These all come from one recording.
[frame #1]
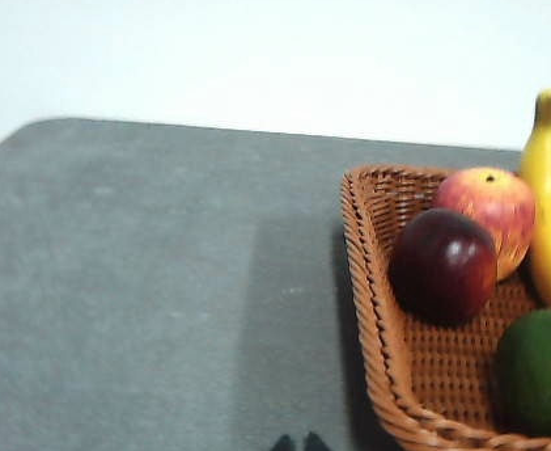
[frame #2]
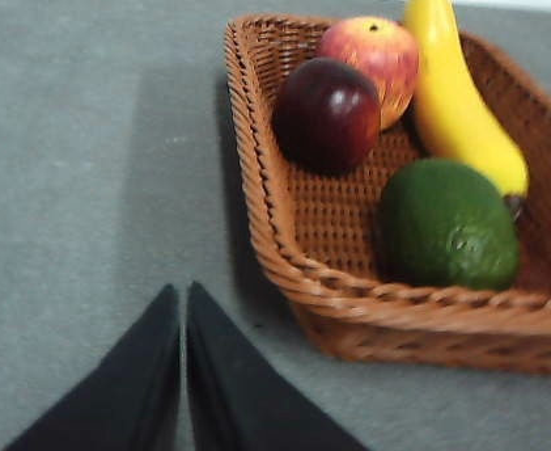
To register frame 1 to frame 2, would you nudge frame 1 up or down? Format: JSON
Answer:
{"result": "up"}
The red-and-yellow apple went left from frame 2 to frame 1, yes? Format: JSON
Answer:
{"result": "no"}
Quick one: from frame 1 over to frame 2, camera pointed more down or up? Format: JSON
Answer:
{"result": "down"}
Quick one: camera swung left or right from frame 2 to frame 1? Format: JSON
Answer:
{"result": "left"}
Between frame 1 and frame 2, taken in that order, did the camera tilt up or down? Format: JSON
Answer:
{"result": "down"}
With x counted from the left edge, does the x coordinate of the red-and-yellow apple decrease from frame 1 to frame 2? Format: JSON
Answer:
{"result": "yes"}
